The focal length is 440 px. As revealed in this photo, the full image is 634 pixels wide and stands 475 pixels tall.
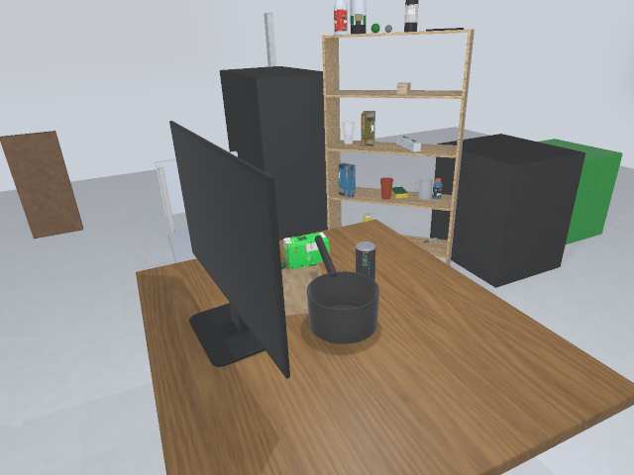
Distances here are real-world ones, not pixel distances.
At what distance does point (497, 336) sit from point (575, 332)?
150.6 cm

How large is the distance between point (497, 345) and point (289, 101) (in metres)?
1.732

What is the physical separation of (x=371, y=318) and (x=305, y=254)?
1.240ft

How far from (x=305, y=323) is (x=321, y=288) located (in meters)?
0.095

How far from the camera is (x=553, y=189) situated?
8.102 ft

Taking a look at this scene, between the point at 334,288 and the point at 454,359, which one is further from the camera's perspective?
the point at 334,288

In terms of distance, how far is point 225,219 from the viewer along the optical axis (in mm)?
869

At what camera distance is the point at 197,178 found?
3.234 feet

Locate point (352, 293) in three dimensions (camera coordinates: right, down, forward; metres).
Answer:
(0.090, 0.143, 1.121)

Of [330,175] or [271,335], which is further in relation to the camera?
[330,175]

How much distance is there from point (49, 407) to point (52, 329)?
63.4 centimetres

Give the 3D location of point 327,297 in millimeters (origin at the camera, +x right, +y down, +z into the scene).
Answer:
(27, 154, 1121)

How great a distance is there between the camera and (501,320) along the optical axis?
3.454 ft

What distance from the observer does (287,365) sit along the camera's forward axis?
2.522ft

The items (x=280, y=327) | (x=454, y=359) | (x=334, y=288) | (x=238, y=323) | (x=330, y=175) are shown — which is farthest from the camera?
(x=330, y=175)

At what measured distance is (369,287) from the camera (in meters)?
1.080

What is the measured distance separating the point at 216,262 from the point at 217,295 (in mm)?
207

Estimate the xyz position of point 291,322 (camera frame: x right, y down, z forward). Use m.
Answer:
(-0.062, 0.209, 1.078)

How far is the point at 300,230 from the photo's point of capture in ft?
8.615

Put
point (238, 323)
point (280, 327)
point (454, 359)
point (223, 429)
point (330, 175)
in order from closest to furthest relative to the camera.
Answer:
point (280, 327)
point (223, 429)
point (454, 359)
point (238, 323)
point (330, 175)

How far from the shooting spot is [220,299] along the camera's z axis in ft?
3.885

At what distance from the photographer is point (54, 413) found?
1838 millimetres
